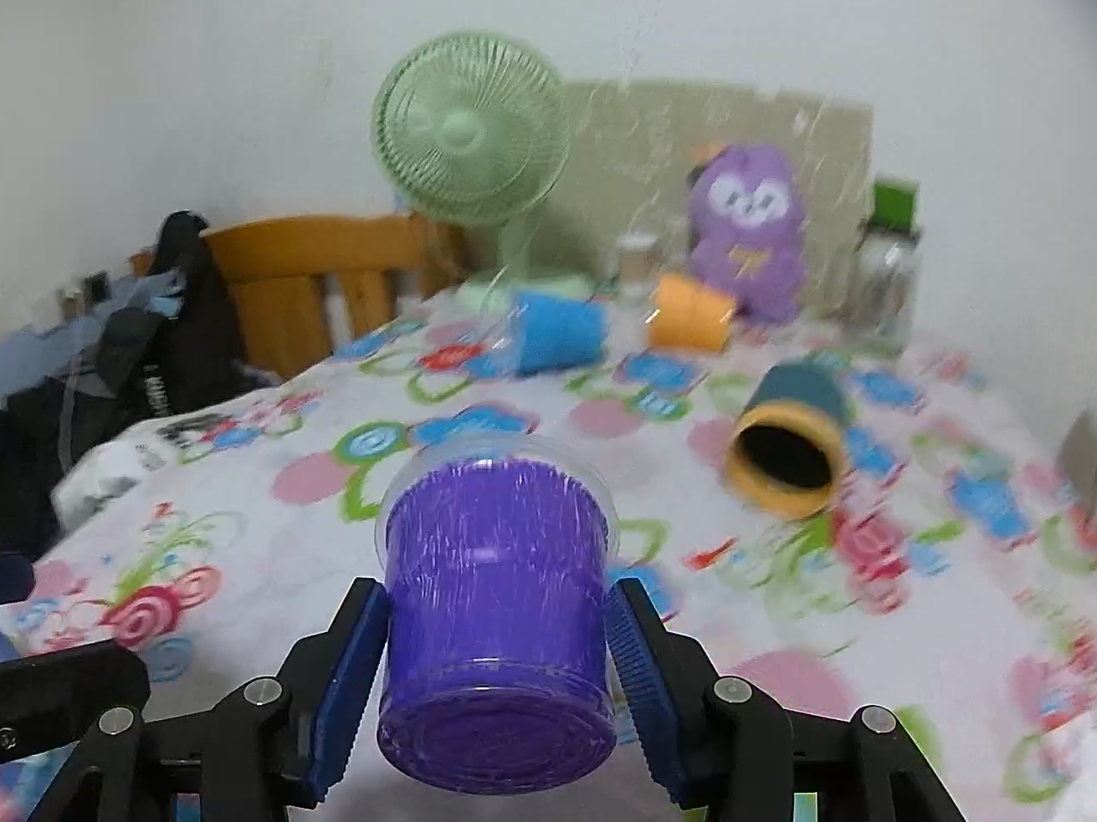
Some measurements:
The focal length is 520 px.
Reading the picture as a north-up map, is the green desk fan further north than the orange cup at (692, 316)?
A. yes
B. no
A.

Would the orange cup at (692, 316) slide through a gap that the purple plush toy only barely fits through?
A. no
B. yes
B.

If this photo were printed across a two-page spread, which page would the purple plush toy be on, left or right?
A. left
B. right
B.

Would the camera flash's light be stronger by the time it reached the purple cup at (497, 535) than at the green desk fan?
A. yes
B. no
A.

Which way would a fan aimed from the green lid at the blue cup at (557, 334) push the air, right or left as seen by the camera?
A. right
B. left
B.

Listing them left to right as the camera sees them, which should I name first, the green lid or the orange cup at (692, 316)?
A. the green lid
B. the orange cup
B.

